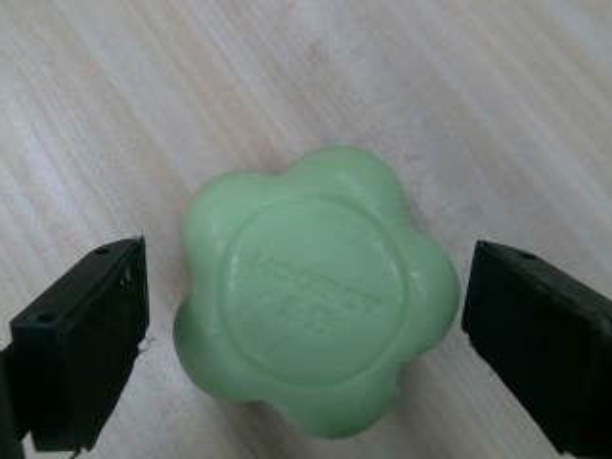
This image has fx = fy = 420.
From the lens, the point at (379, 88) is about 12.5 cm away.
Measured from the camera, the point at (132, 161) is 11.7 cm away.
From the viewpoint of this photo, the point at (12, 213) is 11.4 cm away.
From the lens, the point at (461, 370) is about 12.4 cm away.
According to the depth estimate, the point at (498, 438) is 12.5 cm from the camera.
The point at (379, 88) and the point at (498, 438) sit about 10.7 cm from each other.
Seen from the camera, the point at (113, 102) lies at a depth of 11.7 cm.
